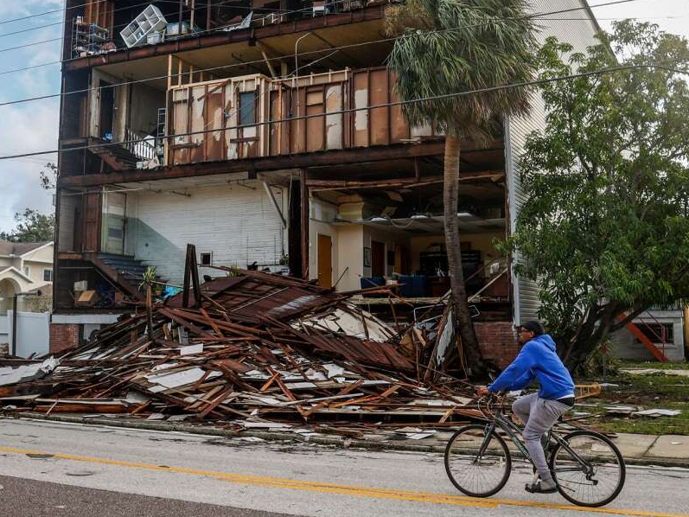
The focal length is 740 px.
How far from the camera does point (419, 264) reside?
30671 mm

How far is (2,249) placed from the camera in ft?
190

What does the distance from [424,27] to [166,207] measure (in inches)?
564

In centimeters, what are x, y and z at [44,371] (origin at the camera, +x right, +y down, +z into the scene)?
(-666, 251, 1650)

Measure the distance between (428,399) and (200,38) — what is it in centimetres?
1775

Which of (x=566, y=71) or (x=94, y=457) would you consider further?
(x=566, y=71)

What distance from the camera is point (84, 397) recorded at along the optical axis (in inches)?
585

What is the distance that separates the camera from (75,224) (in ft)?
95.3

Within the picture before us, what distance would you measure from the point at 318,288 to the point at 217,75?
1208 cm

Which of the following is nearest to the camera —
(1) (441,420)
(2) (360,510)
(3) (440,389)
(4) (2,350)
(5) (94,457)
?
(2) (360,510)

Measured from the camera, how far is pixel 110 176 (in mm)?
27828

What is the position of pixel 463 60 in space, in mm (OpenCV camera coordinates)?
(2814, -4676, 17308)

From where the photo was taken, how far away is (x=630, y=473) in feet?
29.1

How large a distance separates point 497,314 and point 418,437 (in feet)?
33.5

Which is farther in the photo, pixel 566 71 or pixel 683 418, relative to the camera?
pixel 566 71

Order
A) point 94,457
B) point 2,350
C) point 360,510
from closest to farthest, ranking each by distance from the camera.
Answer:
point 360,510
point 94,457
point 2,350

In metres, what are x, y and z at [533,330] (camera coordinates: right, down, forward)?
(1.86, 0.71, 7.23)

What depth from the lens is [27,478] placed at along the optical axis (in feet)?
26.2

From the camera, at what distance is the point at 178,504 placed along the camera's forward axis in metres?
6.76

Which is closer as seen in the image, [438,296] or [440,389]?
[440,389]

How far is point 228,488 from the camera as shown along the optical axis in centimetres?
754

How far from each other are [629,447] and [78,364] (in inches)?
474

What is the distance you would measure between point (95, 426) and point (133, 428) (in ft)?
2.55
